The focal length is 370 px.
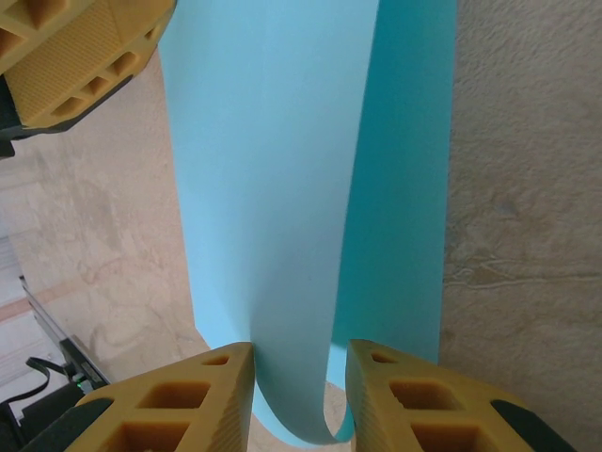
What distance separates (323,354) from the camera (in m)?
0.090

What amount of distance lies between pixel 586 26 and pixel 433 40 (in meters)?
0.021

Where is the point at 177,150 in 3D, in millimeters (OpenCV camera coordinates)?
(-43, -26, 130)

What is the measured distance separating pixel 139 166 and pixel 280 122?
0.103m

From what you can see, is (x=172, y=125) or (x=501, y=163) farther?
(x=172, y=125)

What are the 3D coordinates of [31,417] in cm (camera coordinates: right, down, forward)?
(-25.9, 18.7, 35.6)

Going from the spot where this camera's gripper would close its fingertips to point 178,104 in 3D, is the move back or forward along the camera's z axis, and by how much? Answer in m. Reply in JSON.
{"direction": "forward", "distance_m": 0.026}

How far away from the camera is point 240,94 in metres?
0.092

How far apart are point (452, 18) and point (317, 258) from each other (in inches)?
2.12

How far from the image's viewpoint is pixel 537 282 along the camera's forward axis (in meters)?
0.067

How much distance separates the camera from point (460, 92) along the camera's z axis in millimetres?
65

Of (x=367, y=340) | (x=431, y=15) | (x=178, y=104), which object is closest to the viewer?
(x=431, y=15)

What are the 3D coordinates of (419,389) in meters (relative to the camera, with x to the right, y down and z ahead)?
(0.024, 0.032, 0.072)

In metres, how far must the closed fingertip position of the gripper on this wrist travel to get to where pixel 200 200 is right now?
0.063

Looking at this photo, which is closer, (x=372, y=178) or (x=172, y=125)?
(x=372, y=178)

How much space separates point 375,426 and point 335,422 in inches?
2.71

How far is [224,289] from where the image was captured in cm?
13.1

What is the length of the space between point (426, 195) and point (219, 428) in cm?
5.6

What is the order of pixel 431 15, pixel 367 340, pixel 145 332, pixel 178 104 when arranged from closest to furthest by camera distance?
pixel 431 15 → pixel 367 340 → pixel 178 104 → pixel 145 332

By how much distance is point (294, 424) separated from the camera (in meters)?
0.097

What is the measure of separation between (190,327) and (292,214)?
4.67 inches

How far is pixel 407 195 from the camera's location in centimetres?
7.5

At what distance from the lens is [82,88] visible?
0.115m

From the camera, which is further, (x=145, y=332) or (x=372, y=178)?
(x=145, y=332)

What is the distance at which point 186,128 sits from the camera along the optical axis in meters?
0.119

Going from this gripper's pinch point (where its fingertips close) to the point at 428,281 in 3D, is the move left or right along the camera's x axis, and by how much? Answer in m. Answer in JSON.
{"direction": "right", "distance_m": 0.027}

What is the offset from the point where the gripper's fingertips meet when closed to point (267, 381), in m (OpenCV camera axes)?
(-0.009, 0.009, 0.006)
